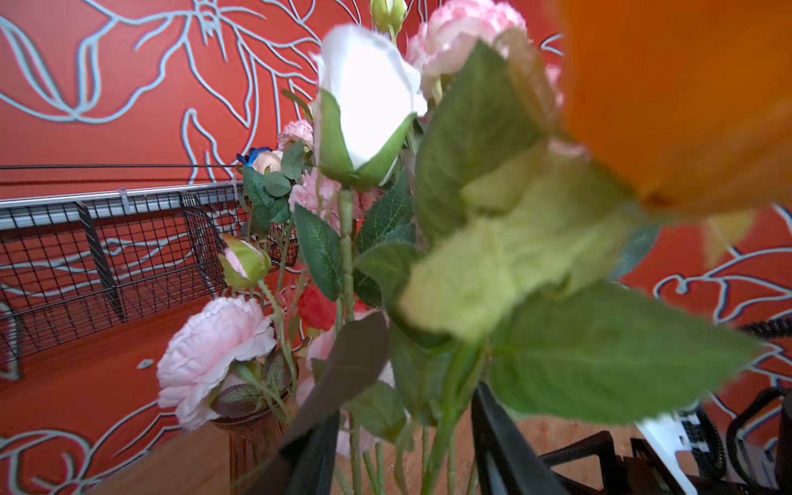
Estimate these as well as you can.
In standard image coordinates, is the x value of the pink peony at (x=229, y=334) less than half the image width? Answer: Yes
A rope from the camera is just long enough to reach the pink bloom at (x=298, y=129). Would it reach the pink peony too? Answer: Yes
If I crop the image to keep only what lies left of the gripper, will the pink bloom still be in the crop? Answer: Yes
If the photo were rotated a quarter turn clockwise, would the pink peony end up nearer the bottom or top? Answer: Top
